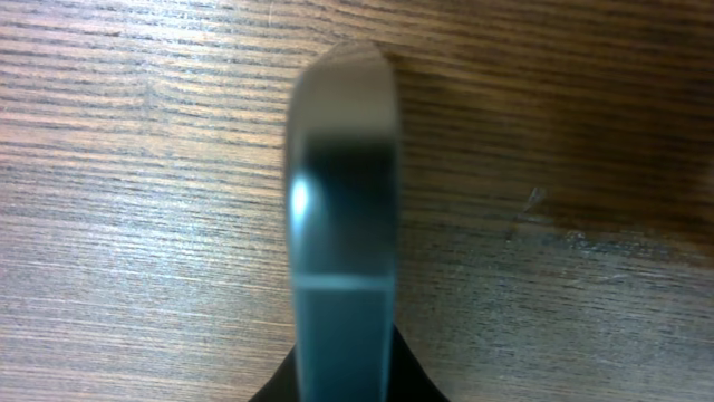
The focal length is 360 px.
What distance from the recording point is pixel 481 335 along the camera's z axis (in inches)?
4.74

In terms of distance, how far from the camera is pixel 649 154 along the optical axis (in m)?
0.09

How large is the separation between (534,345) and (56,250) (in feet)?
0.52

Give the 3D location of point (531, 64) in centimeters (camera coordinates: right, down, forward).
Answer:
(4.1, -3.3, 8.5)

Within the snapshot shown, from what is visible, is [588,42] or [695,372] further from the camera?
[695,372]

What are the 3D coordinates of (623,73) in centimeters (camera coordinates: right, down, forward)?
(6.3, -3.1, 8.5)

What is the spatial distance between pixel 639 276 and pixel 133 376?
0.18 m

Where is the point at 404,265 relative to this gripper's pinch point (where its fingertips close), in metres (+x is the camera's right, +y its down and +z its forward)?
(0.015, -0.015, 0.014)

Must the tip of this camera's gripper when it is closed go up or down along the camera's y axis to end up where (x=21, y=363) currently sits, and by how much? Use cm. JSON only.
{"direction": "down", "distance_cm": 2.7}

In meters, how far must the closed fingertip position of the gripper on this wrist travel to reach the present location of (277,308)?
0.04

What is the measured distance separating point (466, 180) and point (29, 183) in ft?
0.41

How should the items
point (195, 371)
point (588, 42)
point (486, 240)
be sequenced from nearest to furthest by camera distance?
point (588, 42) < point (486, 240) < point (195, 371)

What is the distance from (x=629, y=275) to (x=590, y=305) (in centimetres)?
1.5

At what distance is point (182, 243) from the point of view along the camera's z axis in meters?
0.11

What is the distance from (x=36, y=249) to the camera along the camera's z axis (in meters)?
0.11

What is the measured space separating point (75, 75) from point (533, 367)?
164 mm

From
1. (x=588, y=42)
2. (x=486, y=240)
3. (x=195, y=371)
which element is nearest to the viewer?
(x=588, y=42)

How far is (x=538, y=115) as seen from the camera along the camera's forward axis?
3.53 inches

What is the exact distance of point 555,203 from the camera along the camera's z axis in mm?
99

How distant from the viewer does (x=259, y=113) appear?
0.09m

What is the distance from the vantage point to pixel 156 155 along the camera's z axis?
0.10m

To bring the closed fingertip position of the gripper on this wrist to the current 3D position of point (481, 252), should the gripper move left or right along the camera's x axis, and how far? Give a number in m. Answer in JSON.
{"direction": "right", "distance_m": 0.038}

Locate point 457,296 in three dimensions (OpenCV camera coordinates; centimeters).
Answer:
(3.2, 3.0, 11.4)

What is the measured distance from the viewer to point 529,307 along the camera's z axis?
0.12 metres

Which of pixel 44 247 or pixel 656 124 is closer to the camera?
pixel 656 124

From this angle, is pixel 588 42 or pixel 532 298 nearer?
pixel 588 42
